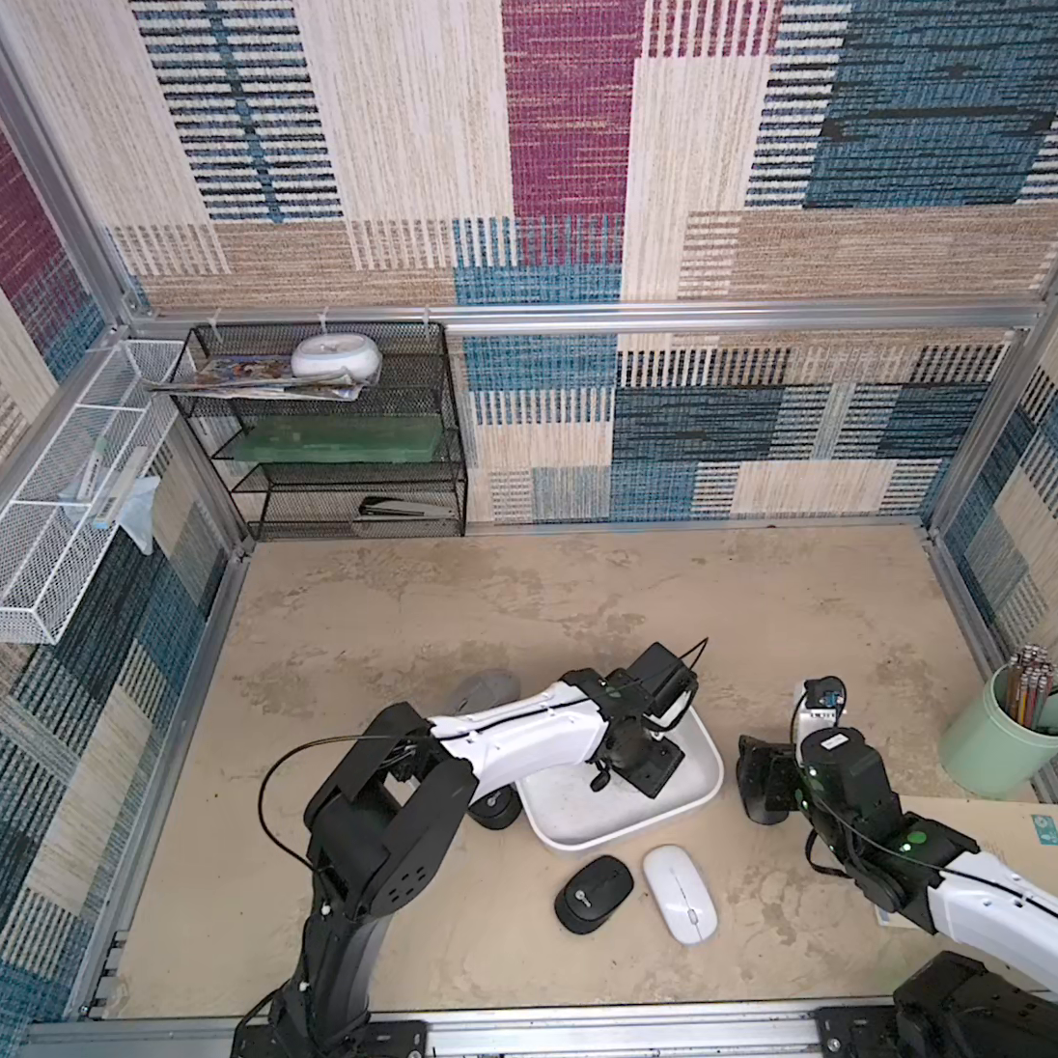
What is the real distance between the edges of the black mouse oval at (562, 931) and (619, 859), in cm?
10.3
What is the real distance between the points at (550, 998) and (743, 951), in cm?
22.0
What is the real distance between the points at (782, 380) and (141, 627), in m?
0.963
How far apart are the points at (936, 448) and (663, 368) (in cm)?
47.0
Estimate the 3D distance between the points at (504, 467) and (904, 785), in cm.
73.3
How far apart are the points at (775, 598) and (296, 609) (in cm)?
74.4
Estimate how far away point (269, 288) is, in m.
0.932
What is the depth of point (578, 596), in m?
1.145
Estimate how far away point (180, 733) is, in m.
1.054
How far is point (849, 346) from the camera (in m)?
1.025
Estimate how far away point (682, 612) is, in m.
1.123
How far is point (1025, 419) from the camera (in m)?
1.037
